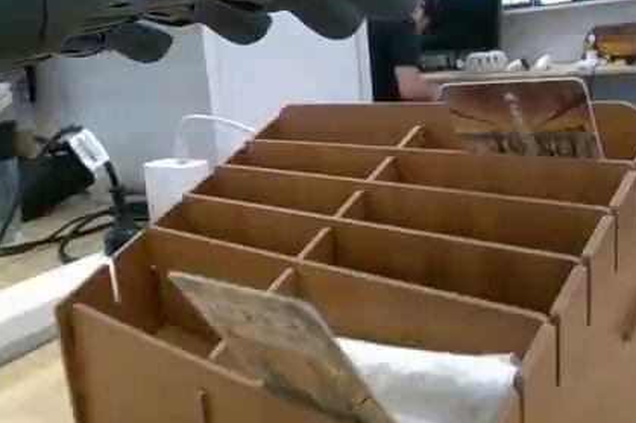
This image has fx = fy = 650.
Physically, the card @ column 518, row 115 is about 0.05 m in length.
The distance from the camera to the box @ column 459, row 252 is 0.22 m.
